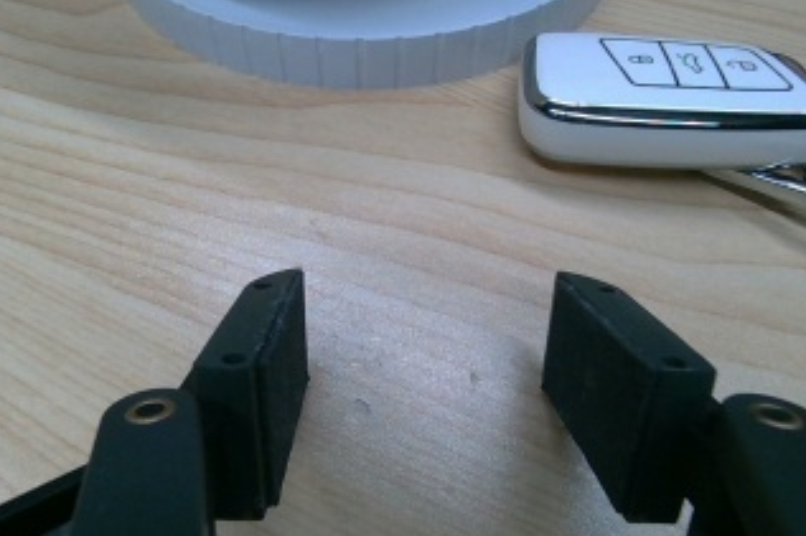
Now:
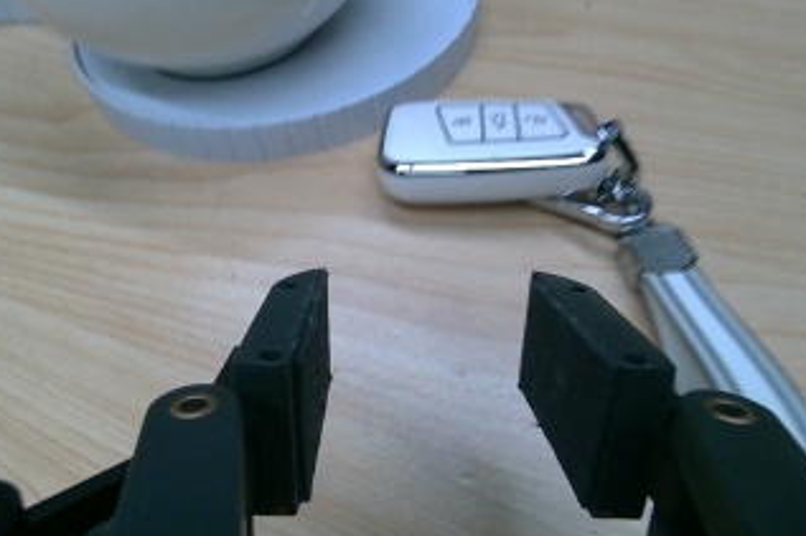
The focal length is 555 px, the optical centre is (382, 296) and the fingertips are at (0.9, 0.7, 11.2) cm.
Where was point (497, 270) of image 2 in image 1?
[666, 256]
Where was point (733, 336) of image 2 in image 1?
out of view
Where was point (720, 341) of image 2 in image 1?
out of view
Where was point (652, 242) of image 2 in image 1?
out of view
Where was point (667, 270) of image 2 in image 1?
out of view
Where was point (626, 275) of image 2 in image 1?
out of view
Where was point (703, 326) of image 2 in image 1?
out of view
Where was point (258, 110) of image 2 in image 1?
[361, 21]
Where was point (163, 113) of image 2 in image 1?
[231, 12]
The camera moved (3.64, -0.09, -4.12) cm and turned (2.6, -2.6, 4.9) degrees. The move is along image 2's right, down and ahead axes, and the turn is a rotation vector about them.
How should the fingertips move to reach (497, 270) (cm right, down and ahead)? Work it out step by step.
Same point in image 1: (666, 256)
Lens distortion: small
Without the rotation = (666, 256) rotated by (-2.6, 2.6, -4.9) degrees = (694, 255)
Disparity in x = 694 - 497 = 197 px
Pixels from centre = 694 - 382 = 312 px
Depth = (focal length * move right - pixels from centre * move ahead) / disparity = (555 * 3.64 - 312 * (-4.12)) / 197 = (2020.2 - (-1285.44)) / 197 = 3305.64 / 197 = 16.8 cm
Right of the camera = (x - centre x) * depth / focal length = (497 - 382) * 16.8 / 555 = 3.5 cm
Down from the camera = (y - centre y) * depth / focal length = (270 - 296) * 16.8 / 555 = -0.8 cm
Offset = (right, down, depth) - fingertips = (3.5, -0.8, 16.8) - (0.9, 0.7, 11.2) = (2.6, -1.5, 5.6) cm
Between the fingers? no
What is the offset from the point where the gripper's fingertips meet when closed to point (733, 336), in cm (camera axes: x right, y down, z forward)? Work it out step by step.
Same point in image 1: out of view, so can't triangulate
Depth: about 12.9 cm
Right of the camera = (x - centre x) * depth / focal length = (733 - 382) * 12.9 / 555 = 8.2 cm
Down from the camera = (y - centre y) * depth / focal length = (336 - 296) * 12.9 / 555 = 0.9 cm
Offset = (right, down, depth) - fingertips = (8.2, 0.9, 12.9) - (0.9, 0.7, 11.2) = (7.3, 0.2, 1.7) cm
Between the fingers? no
